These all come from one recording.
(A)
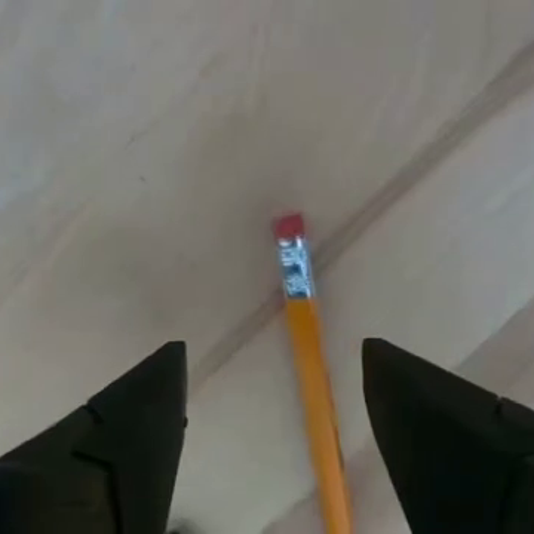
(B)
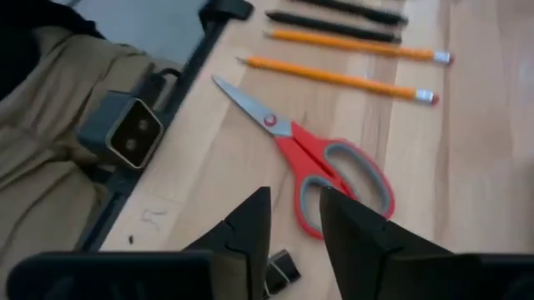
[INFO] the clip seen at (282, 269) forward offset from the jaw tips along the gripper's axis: 39mm
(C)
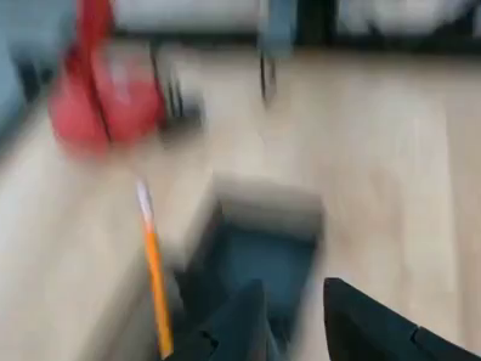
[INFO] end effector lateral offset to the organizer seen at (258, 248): Left: 8mm
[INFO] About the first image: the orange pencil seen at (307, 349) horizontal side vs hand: Right
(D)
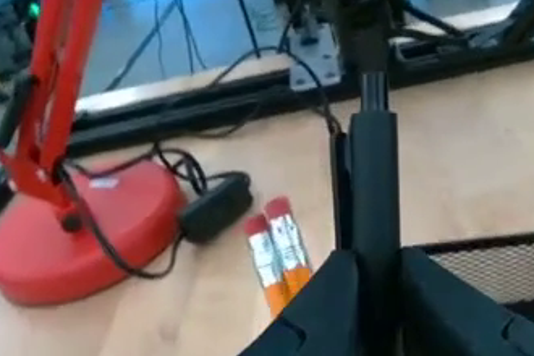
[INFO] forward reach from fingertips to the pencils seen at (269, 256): 28mm
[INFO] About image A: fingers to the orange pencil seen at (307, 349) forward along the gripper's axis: 9mm
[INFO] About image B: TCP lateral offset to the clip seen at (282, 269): Left: 2mm
